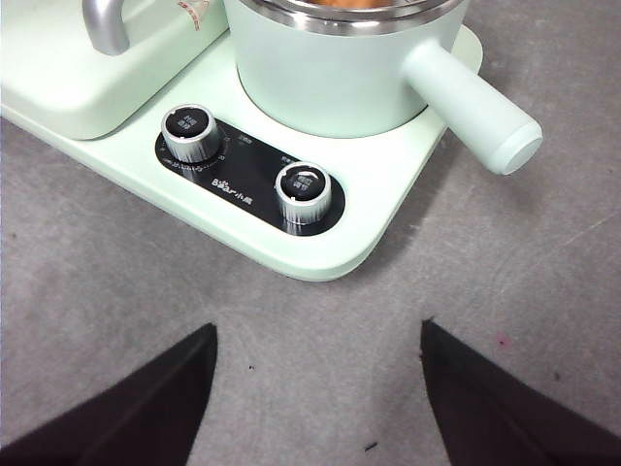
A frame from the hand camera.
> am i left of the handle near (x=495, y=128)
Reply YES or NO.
YES
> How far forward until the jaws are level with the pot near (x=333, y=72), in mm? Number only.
163
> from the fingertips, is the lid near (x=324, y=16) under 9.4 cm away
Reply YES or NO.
NO
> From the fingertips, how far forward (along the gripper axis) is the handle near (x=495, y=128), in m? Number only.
0.119
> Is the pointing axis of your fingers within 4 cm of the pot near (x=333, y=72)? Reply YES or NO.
NO
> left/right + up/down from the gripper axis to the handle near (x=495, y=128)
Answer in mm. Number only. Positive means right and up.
[88, 41]
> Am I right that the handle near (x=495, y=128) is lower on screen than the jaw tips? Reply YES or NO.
NO
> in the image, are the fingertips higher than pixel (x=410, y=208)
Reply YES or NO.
NO
